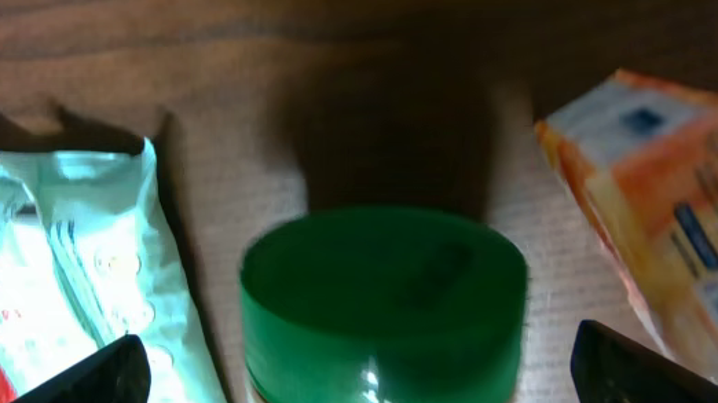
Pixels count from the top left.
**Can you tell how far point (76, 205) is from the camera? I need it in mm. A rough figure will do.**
Approximately 125 millimeters

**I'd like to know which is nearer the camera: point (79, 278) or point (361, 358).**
Point (361, 358)

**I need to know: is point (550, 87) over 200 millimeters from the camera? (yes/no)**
No

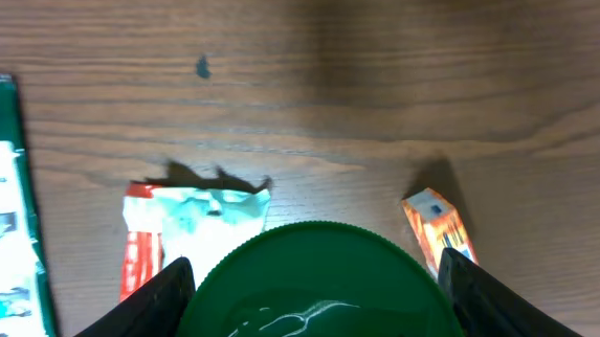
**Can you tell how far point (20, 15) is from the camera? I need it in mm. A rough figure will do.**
Approximately 227 millimeters

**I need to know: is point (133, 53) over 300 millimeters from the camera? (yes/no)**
No

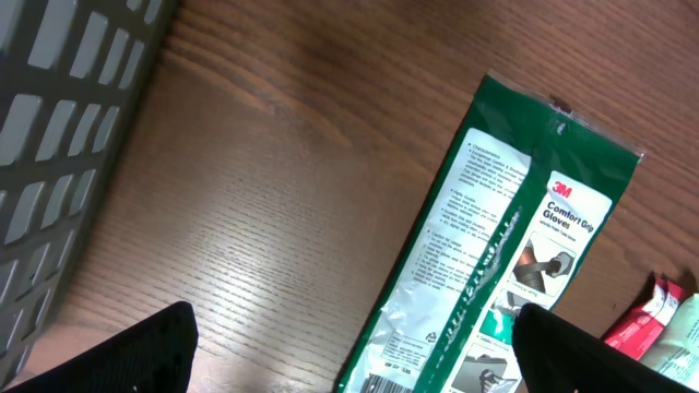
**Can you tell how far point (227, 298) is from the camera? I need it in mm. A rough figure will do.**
Approximately 254 millimeters

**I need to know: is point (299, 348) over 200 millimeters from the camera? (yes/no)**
Yes

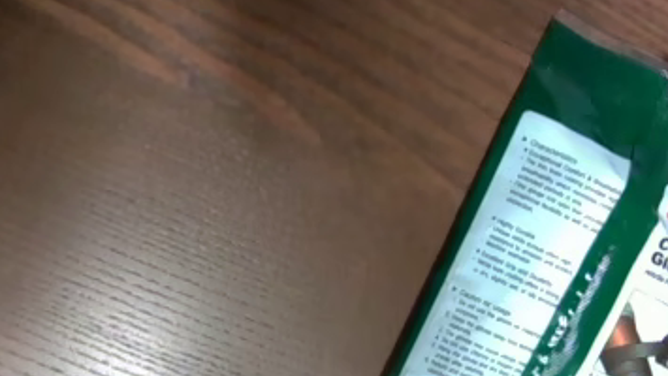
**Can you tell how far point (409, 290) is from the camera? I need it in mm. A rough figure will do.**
Approximately 262 millimeters

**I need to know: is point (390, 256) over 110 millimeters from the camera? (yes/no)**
Yes

